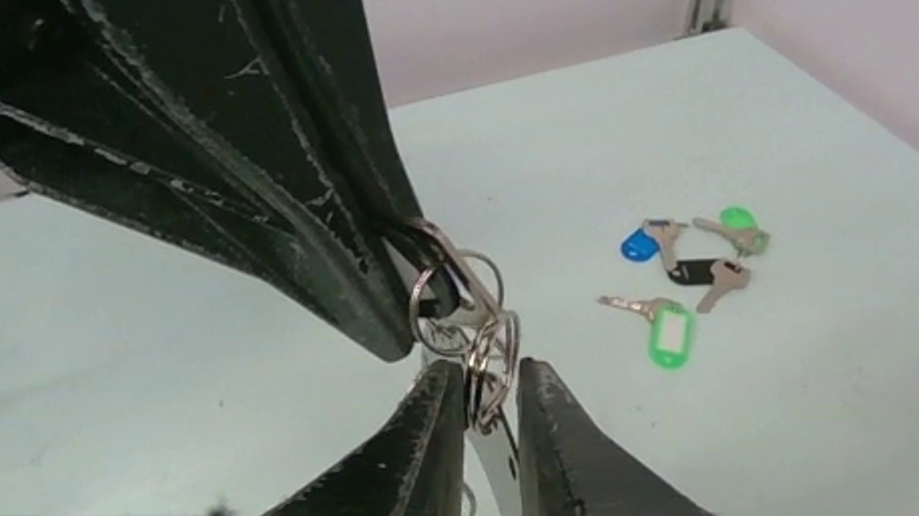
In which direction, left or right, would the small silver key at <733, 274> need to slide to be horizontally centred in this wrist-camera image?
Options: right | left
left
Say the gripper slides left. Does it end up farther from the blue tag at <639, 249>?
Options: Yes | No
Yes
